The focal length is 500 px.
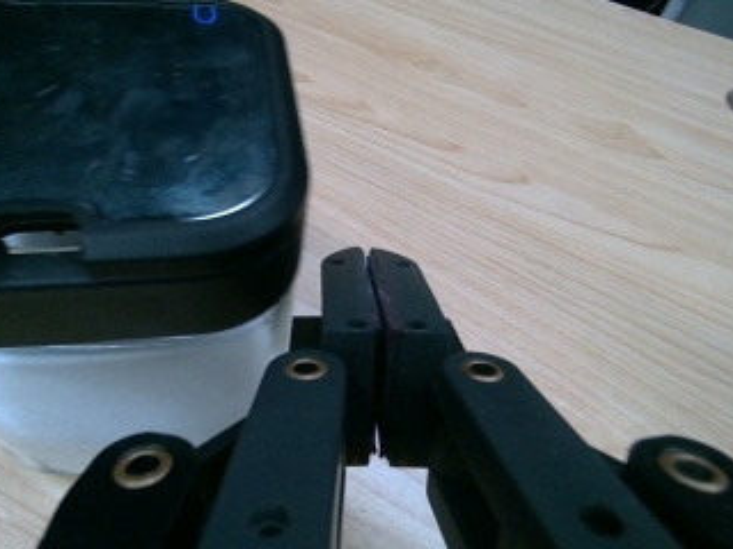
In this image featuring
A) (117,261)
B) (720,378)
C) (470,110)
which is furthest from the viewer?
(470,110)

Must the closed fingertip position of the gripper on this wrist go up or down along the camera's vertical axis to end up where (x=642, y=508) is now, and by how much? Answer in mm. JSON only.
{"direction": "down", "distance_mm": 16}

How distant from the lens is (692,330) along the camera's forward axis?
0.18 meters

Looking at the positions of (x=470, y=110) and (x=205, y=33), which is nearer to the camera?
(x=205, y=33)

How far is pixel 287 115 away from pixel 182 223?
0.03 m

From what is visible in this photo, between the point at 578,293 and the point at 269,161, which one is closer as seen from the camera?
the point at 269,161

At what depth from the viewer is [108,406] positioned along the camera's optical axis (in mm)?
93

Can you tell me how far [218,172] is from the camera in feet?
0.24

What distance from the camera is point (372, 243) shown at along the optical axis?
0.18 m

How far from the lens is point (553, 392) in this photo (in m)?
0.16

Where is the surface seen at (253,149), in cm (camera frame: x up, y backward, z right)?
(1.9, -7.6, -1.8)

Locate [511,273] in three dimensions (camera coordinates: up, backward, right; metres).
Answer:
(0.000, -0.186, 0.052)

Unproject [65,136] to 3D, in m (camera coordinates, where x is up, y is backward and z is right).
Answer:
(0.021, -0.071, -0.046)

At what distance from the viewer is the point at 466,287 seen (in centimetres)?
17.9

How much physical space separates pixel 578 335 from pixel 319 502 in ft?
0.47

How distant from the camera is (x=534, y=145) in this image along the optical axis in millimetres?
240

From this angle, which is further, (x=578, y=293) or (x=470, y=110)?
(x=470, y=110)

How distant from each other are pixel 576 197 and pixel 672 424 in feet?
0.33

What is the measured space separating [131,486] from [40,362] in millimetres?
38

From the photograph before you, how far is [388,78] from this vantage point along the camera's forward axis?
0.26m

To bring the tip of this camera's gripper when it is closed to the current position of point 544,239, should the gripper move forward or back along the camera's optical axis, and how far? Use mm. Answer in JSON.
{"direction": "forward", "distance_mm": 88}

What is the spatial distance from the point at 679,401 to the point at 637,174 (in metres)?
0.12

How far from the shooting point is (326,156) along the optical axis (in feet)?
0.70

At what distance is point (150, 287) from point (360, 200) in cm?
14.0

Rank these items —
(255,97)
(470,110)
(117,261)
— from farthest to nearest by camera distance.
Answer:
1. (470,110)
2. (255,97)
3. (117,261)

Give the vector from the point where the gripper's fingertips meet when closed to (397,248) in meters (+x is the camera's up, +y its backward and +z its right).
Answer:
(0.016, -0.073, 0.012)

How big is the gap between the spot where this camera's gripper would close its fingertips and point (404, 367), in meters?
0.04
